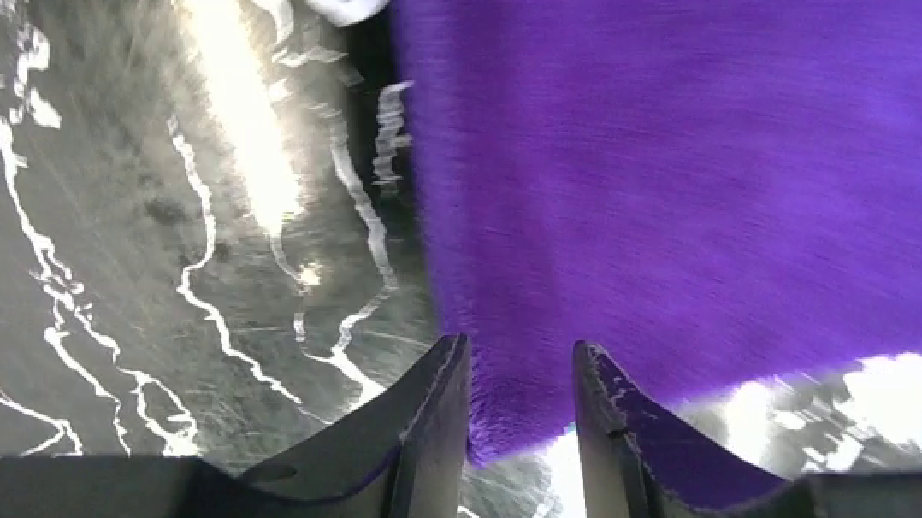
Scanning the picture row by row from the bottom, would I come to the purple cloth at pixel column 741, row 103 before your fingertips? no
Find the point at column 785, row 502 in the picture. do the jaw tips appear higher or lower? higher
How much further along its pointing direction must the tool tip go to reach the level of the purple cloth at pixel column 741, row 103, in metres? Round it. 0.04
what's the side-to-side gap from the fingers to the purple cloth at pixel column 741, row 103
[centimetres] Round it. right 5
